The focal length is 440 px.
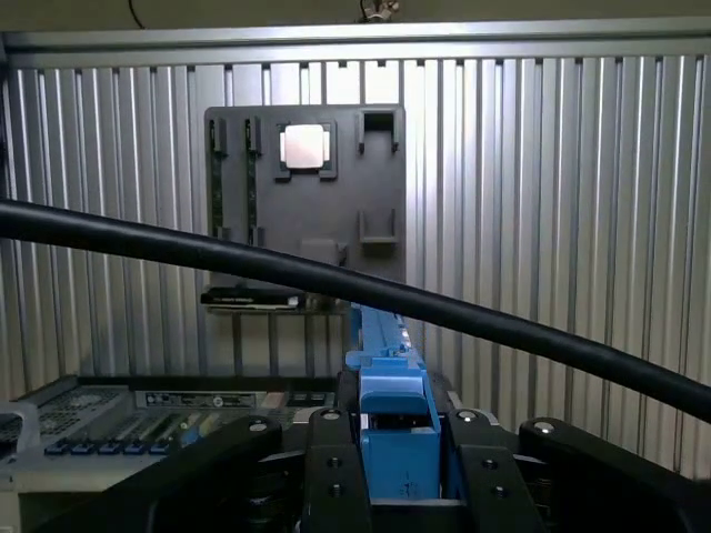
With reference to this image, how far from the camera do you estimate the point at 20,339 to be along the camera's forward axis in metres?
0.48

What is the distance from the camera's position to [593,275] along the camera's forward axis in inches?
18.08

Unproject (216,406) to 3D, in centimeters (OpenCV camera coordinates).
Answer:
(-14.7, 14.3, 46.0)

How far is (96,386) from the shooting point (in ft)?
1.55

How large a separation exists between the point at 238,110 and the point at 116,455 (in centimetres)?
33.3

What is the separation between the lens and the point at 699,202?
17.72 inches

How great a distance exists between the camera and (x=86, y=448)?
0.33m

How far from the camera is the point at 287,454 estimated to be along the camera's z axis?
0.10 meters

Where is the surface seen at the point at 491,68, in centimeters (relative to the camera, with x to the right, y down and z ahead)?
(14.0, -20.8, 44.5)

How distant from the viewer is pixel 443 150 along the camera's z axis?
0.45m

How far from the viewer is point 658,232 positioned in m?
0.45

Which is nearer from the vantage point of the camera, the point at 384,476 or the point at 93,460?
the point at 384,476

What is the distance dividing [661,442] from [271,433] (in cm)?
52.9

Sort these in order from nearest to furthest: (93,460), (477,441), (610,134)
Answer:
(477,441) → (93,460) → (610,134)

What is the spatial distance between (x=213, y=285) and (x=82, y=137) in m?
0.22

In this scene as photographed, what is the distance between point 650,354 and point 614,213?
15.5cm

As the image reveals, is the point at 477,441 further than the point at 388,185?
No

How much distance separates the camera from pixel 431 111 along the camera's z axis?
17.70 inches

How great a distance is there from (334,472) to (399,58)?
448mm

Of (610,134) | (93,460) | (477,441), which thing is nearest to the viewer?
(477,441)

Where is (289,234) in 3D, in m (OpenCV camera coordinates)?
(-0.068, -0.038, 0.456)

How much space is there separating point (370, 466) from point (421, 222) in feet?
1.21

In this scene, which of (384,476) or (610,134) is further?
(610,134)
